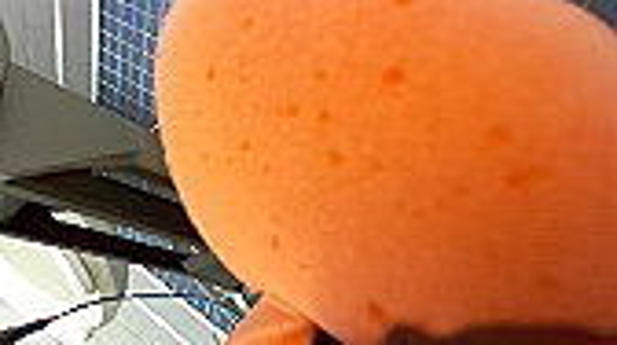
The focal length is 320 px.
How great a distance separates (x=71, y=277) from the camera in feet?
1.91

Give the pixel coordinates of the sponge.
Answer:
[394, 155]

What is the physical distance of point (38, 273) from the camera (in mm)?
581

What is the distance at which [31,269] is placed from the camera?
578 millimetres

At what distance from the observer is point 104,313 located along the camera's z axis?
2.047 feet

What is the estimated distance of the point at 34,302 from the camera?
58.5cm

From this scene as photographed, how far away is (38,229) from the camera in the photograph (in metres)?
0.23

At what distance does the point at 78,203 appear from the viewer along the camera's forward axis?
0.18 meters
